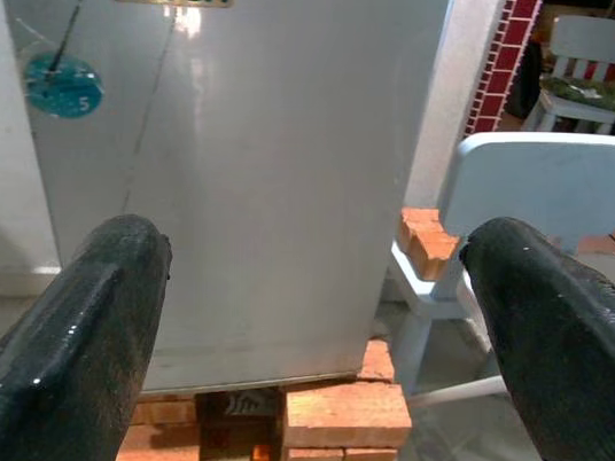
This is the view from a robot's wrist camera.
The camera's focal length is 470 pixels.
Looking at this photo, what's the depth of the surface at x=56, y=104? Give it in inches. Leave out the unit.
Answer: 17.7
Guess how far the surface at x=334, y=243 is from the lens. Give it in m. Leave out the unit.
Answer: 0.634
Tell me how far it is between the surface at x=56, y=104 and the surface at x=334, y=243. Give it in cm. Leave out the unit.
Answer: 37.6
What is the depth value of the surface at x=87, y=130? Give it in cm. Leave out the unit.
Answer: 47.0
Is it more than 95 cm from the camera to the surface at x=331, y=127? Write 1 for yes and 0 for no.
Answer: 0
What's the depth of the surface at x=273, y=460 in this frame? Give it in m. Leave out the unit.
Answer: 0.874
